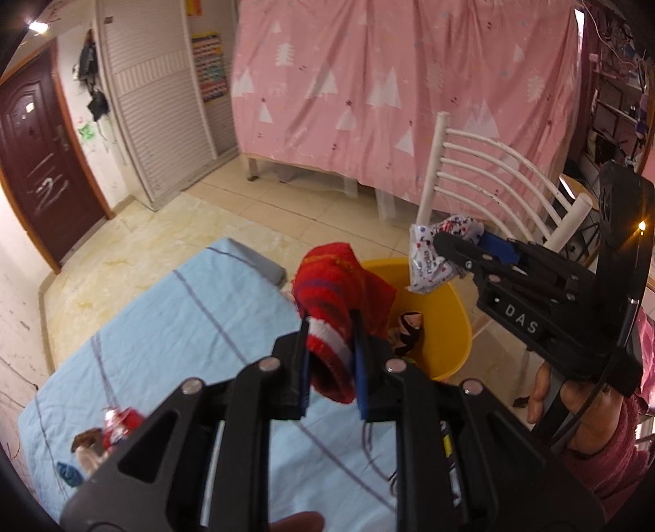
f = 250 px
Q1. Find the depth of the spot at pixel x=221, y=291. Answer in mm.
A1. Estimated at 260 mm.

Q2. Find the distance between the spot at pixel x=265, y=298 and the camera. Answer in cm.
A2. It's 25.5 cm away.

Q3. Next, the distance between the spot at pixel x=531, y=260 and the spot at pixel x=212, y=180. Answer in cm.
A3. Estimated: 225.8 cm.

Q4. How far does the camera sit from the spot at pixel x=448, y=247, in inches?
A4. Maybe 6.7 in.

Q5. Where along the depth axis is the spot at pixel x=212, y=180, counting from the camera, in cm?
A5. The spot at pixel x=212, y=180 sits about 194.5 cm away.

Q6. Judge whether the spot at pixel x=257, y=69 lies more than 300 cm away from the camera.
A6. no

